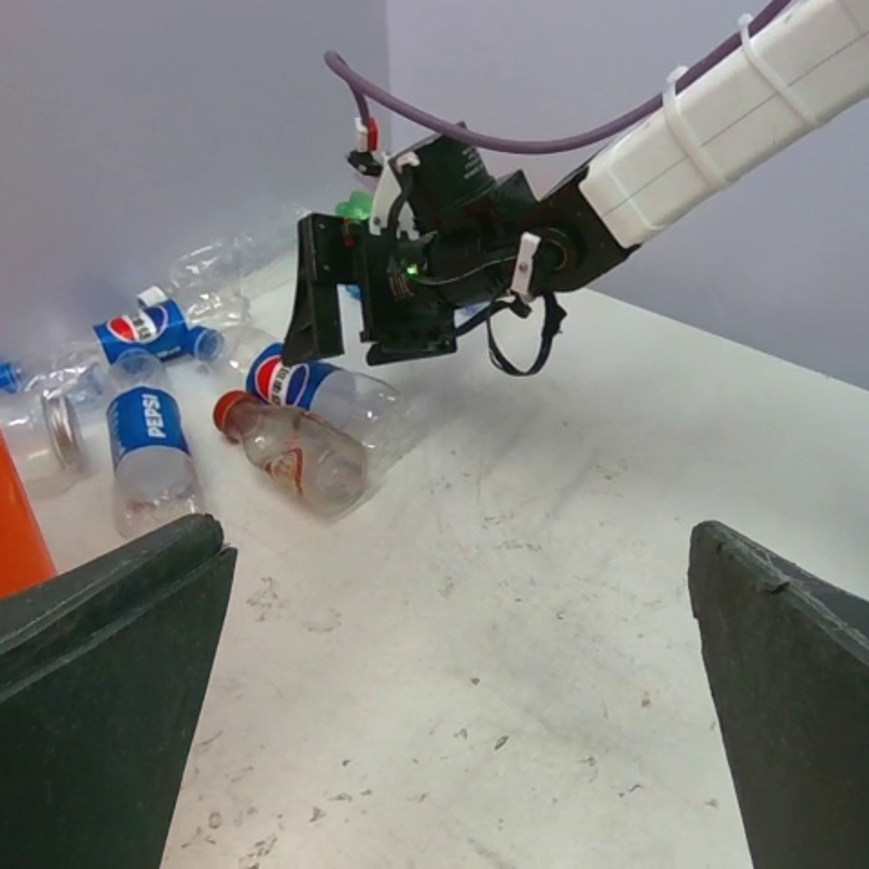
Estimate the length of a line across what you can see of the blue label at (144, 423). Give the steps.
Physical span ~ 5.1 cm
Opposite edges: (110, 431), (179, 417)
Span in pixels = sqrt((179 - 110)**2 + (431 - 417)**2) = 70 px
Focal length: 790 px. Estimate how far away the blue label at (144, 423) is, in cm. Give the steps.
Distance from the camera = focal length * physical span / span in pixels = 790 * 5.1 / 70 = 57.6 cm
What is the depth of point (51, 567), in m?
0.36
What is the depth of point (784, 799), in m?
0.10
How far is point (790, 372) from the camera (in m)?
0.77
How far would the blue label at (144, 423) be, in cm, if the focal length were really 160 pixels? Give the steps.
Distance from the camera = focal length * physical span / span in pixels = 160 * 5.1 / 70 = 11.7 cm
